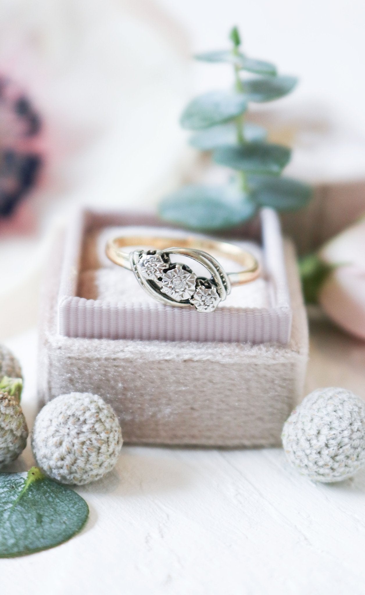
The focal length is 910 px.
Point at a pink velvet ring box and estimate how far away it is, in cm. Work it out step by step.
Position in the image: (172, 342)
Opposite edges: (43, 302), (303, 375)
Size in pixels = sqrt((303 - 43)^2 + (375 - 302)^2) = 270 px
True size: about 3.8 cm
Distance from the camera = focal length * true size / size in pixels = 910 * 3.8 / 270 = 12.8 cm
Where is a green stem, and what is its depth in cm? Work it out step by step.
Position in the image: (240, 124)
Opposite edges: (235, 47), (245, 192)
Size in pixels = sqrt((245 - 235)^2 + (192 - 47)^2) = 145 px
True size: about 2.5 cm
Distance from the camera = focal length * true size / size in pixels = 910 * 2.5 / 145 = 15.7 cm
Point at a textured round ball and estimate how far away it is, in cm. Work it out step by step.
Position in the image: (77, 438)
Opposite edges: (59, 480), (93, 395)
Size in pixels = sqrt((93 - 59)^2 + (480 - 395)^2) = 92 px
True size: about 1.2 cm
Distance from the camera = focal length * true size / size in pixels = 910 * 1.2 / 92 = 11.9 cm
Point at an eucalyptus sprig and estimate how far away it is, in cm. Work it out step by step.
Position in the image: (236, 149)
Opposite edges: (225, 227), (236, 27)
Size in pixels = sqrt((236 - 225)^2 + (227 - 27)^2) = 200 px
True size: about 3.4 cm
Distance from the camera = focal length * true size / size in pixels = 910 * 3.4 / 200 = 15.5 cm
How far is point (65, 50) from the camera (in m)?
0.20
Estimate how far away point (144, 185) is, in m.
0.19
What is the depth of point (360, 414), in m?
0.12
